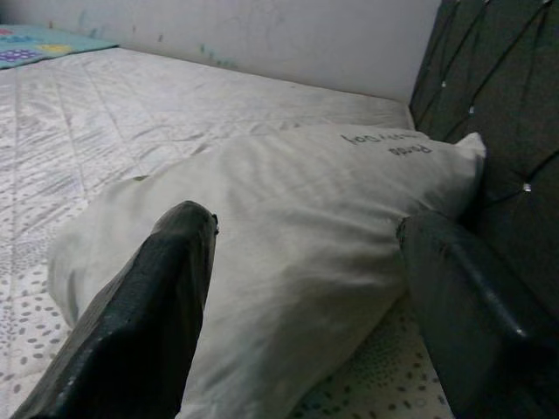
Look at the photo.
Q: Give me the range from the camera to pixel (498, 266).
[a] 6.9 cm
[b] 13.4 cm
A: a
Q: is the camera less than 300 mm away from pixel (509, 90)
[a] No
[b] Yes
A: a
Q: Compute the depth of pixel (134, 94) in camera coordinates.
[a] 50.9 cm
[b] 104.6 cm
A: b
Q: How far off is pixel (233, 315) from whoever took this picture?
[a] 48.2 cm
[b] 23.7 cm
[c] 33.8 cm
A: b
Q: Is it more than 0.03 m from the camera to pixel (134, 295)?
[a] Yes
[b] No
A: a
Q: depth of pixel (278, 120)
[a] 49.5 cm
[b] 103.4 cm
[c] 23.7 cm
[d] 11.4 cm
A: b
